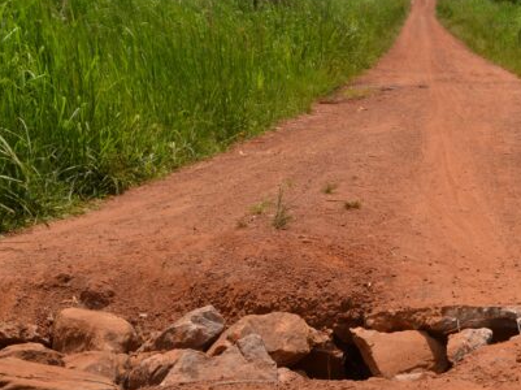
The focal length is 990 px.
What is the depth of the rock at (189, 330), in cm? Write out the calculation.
Opposite edges: (144, 350), (211, 304)
Actual size ≈ 33.9 cm
Apparent size = √((211 − 144)² + (350 − 304)²) = 81 px
Depth = focal length × actual size ÷ apparent size = 990 × 33.9 ÷ 81 = 414.3 cm
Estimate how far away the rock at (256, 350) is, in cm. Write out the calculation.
Opposite edges: (251, 333), (271, 367)
Actual size ≈ 15.7 cm
Apparent size = √((271 − 251)² + (367 − 333)²) = 39 px
Depth = focal length × actual size ÷ apparent size = 990 × 15.7 ÷ 39 = 398.5 cm
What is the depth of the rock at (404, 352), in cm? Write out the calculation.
Opposite edges: (357, 350), (445, 354)
Actual size ≈ 36.2 cm
Apparent size = √((445 − 357)² + (354 − 350)²) = 88 px
Depth = focal length × actual size ÷ apparent size = 990 × 36.2 ÷ 88 = 407.2 cm
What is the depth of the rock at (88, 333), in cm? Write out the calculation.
Opposite edges: (51, 330), (136, 330)
Actual size ≈ 35.8 cm
Apparent size = 136 − 51 = 85 px
Depth = focal length × actual size ÷ apparent size = 990 × 35.8 ÷ 85 = 417.0 cm
